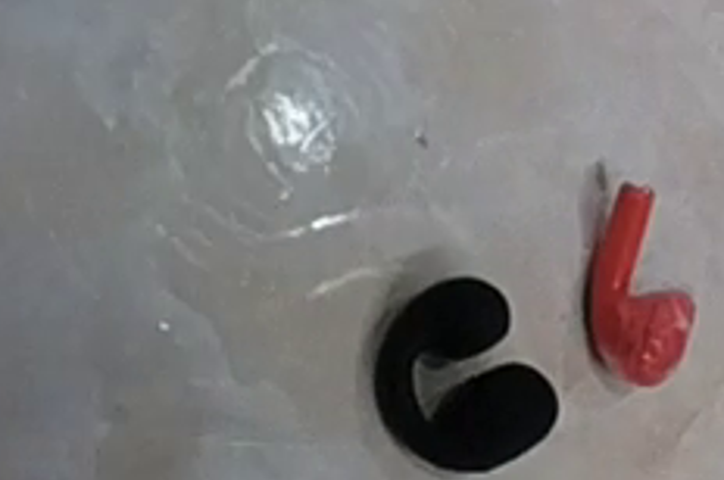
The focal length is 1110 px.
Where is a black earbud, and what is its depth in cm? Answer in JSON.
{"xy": [494, 416], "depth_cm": 14.7}
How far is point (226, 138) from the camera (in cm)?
15.0
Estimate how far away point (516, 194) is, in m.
0.172
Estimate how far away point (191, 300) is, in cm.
14.2
